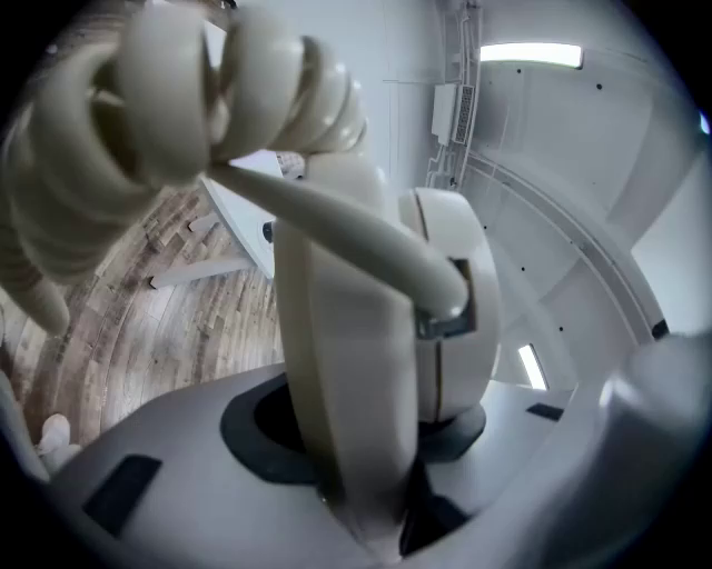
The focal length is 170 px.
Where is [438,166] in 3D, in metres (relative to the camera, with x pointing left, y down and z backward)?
(-1.343, -1.853, -2.235)

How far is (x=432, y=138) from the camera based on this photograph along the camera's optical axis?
227.5 cm

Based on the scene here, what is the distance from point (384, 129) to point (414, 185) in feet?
4.056

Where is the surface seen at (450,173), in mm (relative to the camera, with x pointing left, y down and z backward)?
(-1592, -1808, -2332)

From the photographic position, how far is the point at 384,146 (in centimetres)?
235.6

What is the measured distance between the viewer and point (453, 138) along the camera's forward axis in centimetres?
173.2

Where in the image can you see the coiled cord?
[168, 99]

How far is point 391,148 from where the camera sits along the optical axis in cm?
239.5

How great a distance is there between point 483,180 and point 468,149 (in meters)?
0.799

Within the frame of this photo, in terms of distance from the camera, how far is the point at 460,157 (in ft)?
6.861

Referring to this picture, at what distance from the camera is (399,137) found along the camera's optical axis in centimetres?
225.5

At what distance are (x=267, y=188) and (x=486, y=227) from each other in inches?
136.55

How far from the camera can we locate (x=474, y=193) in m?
2.474

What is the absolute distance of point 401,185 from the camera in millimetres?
2973

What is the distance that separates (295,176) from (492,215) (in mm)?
3289
